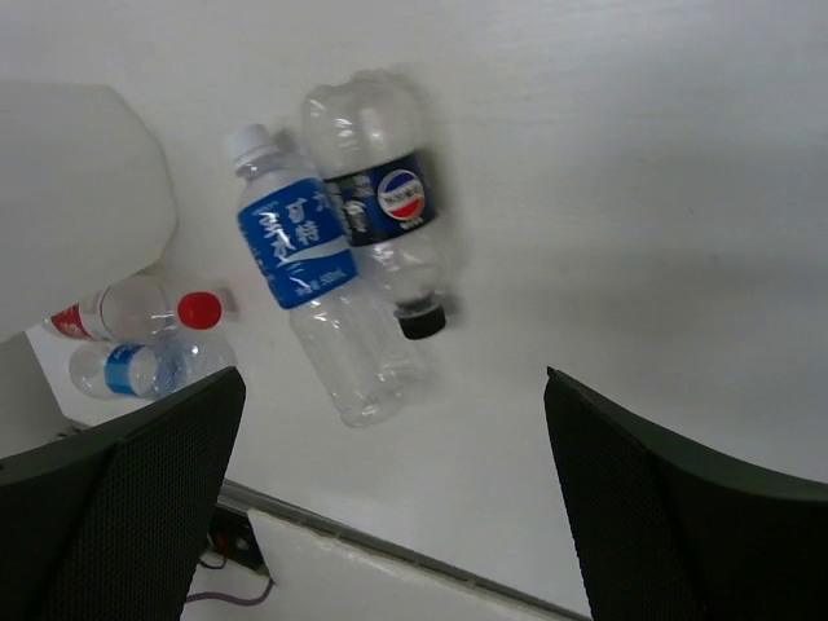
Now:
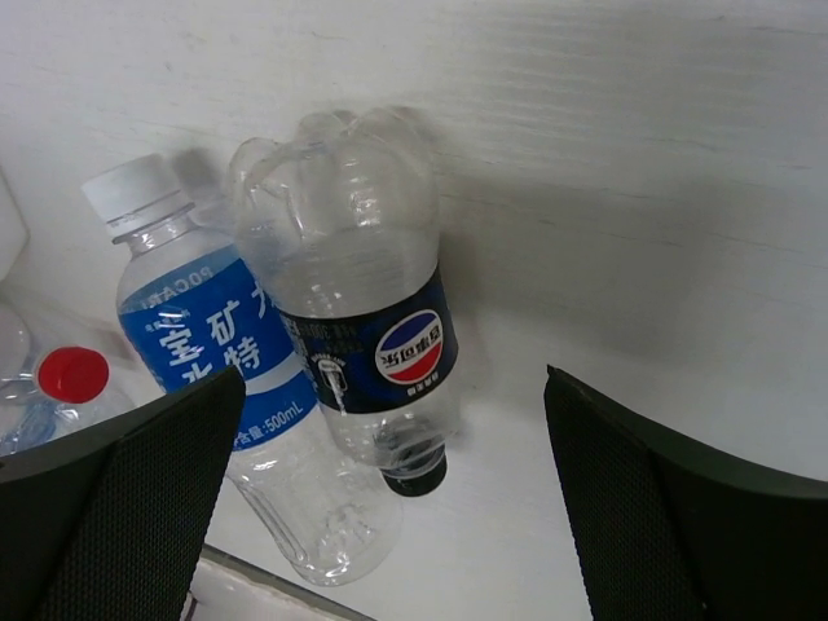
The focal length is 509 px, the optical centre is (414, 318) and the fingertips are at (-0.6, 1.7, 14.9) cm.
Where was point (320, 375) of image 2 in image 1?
[351, 220]
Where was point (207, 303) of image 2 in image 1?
[287, 198]
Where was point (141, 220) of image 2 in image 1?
[252, 157]
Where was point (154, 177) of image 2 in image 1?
[260, 134]
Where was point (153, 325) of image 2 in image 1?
[256, 212]
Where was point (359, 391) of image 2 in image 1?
[373, 225]
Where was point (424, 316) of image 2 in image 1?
[407, 175]
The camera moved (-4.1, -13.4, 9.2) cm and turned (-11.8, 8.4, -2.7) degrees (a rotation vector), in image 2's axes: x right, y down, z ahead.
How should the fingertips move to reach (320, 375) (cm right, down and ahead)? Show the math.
In image 1: (351, 220)
Lens distortion: small
Without the rotation = (351, 220) rotated by (11.8, -8.4, 2.7) degrees = (274, 95)
Parallax in y = 95 - 375 = -280 px
Pixels from centre = 95 - 318 = -223 px
Depth = (focal length × move down - pixels from centre × move ahead) / parallax = (509 × (-13.4) - (-223) × 9.2) / (-280) = (-6820.6 - (-2051.6)) / (-280) = -4769 / (-280) = 17.0 cm
Right of the camera = (x - centre x) × depth / focal length = (320 - 414) × 17.0 / 509 = -3.1 cm
Down from the camera = (y - centre y) × depth / focal length = (375 - 318) × 17.0 / 509 = 1.9 cm
Offset = (right, down, depth) - fingertips = (-3.1, 1.9, 17.0) - (-0.6, 1.7, 14.9) = (-2.5, 0.2, 2.1) cm
Between the fingers? maybe
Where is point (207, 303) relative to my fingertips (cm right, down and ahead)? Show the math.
In image 1: (287, 198)
Lens distortion: small
Without the rotation = (287, 198) rotated by (11.8, -8.4, 2.7) degrees = (200, 61)
Parallax in y = 61 - 303 = -242 px
Pixels from centre = 61 - 318 = -257 px
Depth = (focal length × move down - pixels from centre × move ahead) / parallax = (509 × (-13.4) - (-257) × 9.2) / (-242) = (-6820.6 - (-2364.4)) / (-242) = -4456.2 / (-242) = 18.4 cm
Right of the camera = (x - centre x) × depth / focal length = (207 - 414) × 18.4 / 509 = -7.5 cm
Down from the camera = (y - centre y) × depth / focal length = (303 - 318) × 18.4 / 509 = -0.5 cm
Offset = (right, down, depth) - fingertips = (-7.5, -0.5, 18.4) - (-0.6, 1.7, 14.9) = (-6.9, -2.2, 3.5) cm
Between the fingers? no
